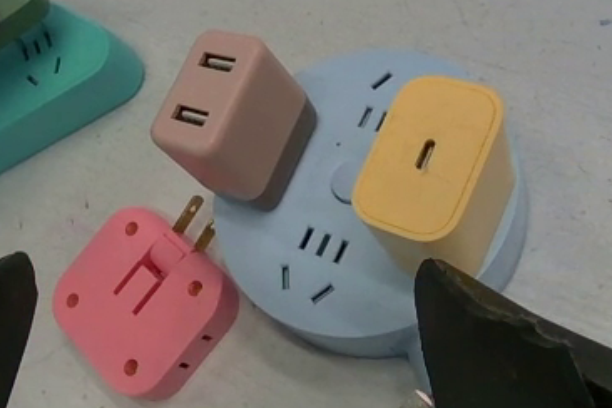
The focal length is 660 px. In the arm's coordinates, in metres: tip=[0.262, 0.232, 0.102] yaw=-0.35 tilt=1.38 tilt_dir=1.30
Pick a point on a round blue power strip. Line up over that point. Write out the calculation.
Round blue power strip: at (306, 260)
Spot straight below the gripper: (309, 341)
Offset right in the picture ≈ 0.002 m
Offset up in the picture ≈ 0.025 m
Picture right, in the arm's axes = (cos(yaw), sin(yaw)) = (cos(-0.35), sin(-0.35)) = (0.939, -0.343)
Picture up, in the arm's axes = (-sin(yaw), cos(yaw)) = (0.343, 0.939)
Move = offset right × picture right + offset up × picture up = 0.002 × (0.939, -0.343) + 0.025 × (0.343, 0.939) = (0.010, 0.023) m
Goal = tip + move = (0.262, 0.232) + (0.010, 0.023) = (0.272, 0.255) m
Length of the move = √(0.010² + 0.023²) = 0.025 m
Lined up before the move (within 0.02 m)? 0.025 ≥ 0.02, so no
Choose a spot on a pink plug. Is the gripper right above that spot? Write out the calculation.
Pink plug: at (142, 301)
Spot straight below the gripper: (309, 341)
Offset right in the picture ≈ -0.067 m
Offset up in the picture ≈ 0.024 m
Picture right, in the arm's axes = (cos(yaw), sin(yaw)) = (cos(-0.35), sin(-0.35)) = (0.939, -0.343)
Picture up, in the arm's axes = (-sin(yaw), cos(yaw)) = (0.343, 0.939)
Move = offset right × picture right + offset up × picture up = -0.067 × (0.939, -0.343) + 0.024 × (0.343, 0.939) = (-0.055, 0.046) m
Goal = tip + move = (0.262, 0.232) + (-0.055, 0.046) = (0.207, 0.278) m
Length of the move = √((-0.055)² + 0.046²) = 0.072 m
Lined up (within 0.02 m)? 0.072 ≥ 0.02, so no
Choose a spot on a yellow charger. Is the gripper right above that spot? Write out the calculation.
Yellow charger: at (433, 191)
Spot straight below the gripper: (309, 341)
Offset right in the picture ≈ 0.047 m
Offset up in the picture ≈ 0.019 m
Picture right, in the arm's axes = (cos(yaw), sin(yaw)) = (cos(-0.35), sin(-0.35)) = (0.939, -0.343)
Picture up, in the arm's axes = (-sin(yaw), cos(yaw)) = (0.343, 0.939)
Move = offset right × picture right + offset up × picture up = 0.047 × (0.939, -0.343) + 0.019 × (0.343, 0.939) = (0.051, 0.002) m
Goal = tip + move = (0.262, 0.232) + (0.051, 0.002) = (0.313, 0.234) m
Length of the move = √(0.051² + 0.002²) = 0.051 m
Lined up (within 0.02 m)? 0.051 ≥ 0.02, so no
